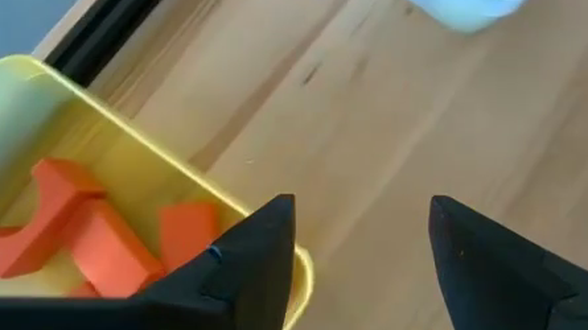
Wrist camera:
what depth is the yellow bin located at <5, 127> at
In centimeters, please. Approximately 24.6 cm
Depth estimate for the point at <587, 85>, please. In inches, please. Approximately 9.3 in
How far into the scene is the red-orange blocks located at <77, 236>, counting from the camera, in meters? Approximately 0.250 m
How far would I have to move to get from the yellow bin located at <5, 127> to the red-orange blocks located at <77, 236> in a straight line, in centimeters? Approximately 7.1 cm
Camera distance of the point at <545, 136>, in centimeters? Approximately 23.8 cm
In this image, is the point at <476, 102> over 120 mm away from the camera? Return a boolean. True
